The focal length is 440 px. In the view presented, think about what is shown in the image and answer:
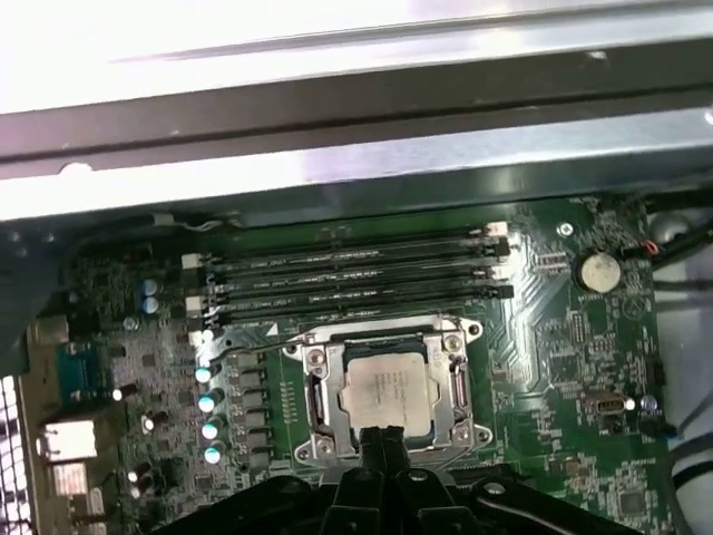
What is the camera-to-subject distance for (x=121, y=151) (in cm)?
7.8

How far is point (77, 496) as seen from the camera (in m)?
0.216

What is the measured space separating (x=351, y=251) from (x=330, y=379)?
66mm

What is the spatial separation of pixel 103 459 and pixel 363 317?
14.8 centimetres

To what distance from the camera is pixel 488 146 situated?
0.077 m

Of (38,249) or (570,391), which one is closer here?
(38,249)

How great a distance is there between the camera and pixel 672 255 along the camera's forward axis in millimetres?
240

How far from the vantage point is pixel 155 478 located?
0.745ft

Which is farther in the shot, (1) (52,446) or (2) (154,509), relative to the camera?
(2) (154,509)

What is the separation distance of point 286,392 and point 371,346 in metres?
0.051

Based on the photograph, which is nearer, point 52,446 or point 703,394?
point 52,446

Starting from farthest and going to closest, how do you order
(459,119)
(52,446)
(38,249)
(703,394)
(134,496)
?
(703,394) > (134,496) > (52,446) > (38,249) > (459,119)

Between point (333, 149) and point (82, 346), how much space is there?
213 millimetres

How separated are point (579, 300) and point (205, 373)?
19.7 centimetres

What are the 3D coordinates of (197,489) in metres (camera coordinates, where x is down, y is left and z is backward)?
(0.115, 0.083, -0.232)

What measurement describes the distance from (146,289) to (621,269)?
0.245 m

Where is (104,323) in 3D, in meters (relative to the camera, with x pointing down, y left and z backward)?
(0.026, 0.132, -0.231)

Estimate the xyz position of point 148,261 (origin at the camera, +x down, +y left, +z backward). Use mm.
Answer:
(-6, 108, -230)

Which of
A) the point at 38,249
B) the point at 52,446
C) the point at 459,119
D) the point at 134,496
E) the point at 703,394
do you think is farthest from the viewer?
the point at 703,394

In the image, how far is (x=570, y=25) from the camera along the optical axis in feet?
0.418

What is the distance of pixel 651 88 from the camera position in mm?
76

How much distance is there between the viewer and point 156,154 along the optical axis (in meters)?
0.078

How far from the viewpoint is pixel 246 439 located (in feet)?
0.758
